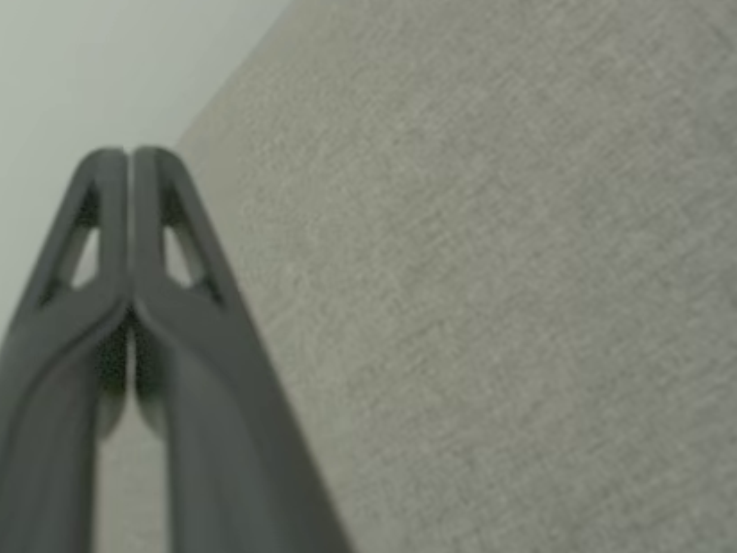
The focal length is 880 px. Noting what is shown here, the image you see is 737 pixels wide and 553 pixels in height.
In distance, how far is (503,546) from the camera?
229 millimetres

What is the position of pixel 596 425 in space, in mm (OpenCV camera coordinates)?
(48, 31, 221)

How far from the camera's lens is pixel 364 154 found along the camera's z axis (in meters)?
0.33

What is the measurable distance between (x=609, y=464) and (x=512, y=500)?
0.085ft

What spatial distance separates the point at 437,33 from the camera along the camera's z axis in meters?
0.32

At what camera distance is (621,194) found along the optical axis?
235 mm

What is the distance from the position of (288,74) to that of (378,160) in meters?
0.11

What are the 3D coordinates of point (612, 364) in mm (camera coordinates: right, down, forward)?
(52, 18, 223)

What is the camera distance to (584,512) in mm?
217

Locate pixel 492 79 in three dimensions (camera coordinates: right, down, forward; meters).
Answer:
(0.038, -0.061, 0.285)

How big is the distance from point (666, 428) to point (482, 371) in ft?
0.17

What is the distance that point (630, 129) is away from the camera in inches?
9.36

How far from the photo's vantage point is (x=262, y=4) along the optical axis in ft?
2.07

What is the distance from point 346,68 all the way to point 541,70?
0.371 ft

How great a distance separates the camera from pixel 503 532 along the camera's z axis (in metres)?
0.23

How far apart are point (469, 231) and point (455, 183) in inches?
0.76

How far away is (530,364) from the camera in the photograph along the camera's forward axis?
0.24 m
